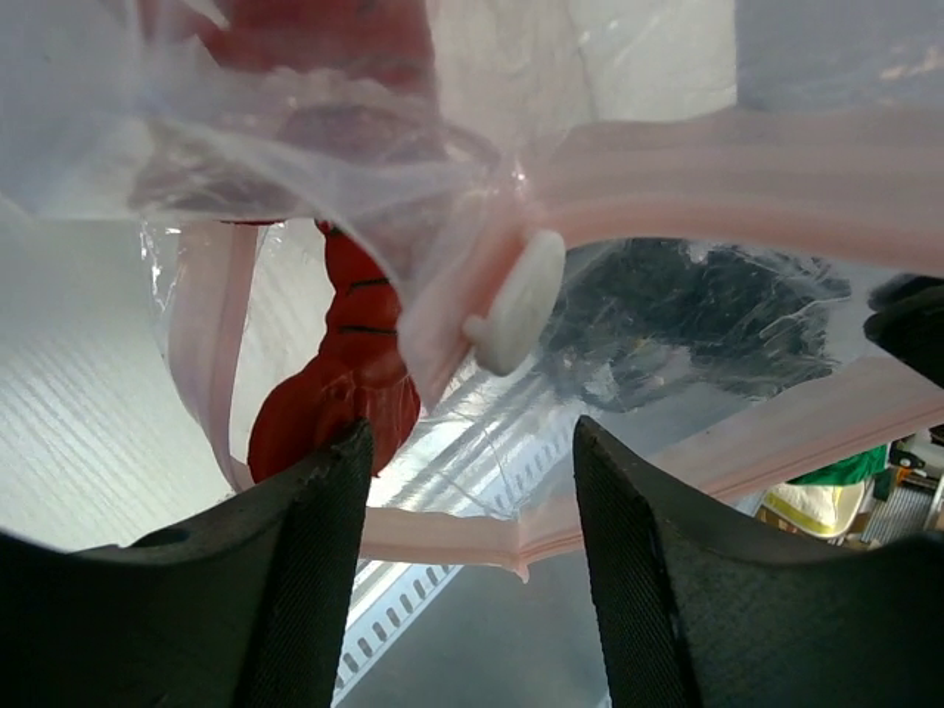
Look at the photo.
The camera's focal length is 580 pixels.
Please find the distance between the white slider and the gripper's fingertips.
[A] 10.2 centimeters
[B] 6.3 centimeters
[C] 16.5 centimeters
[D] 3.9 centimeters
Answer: [D] 3.9 centimeters
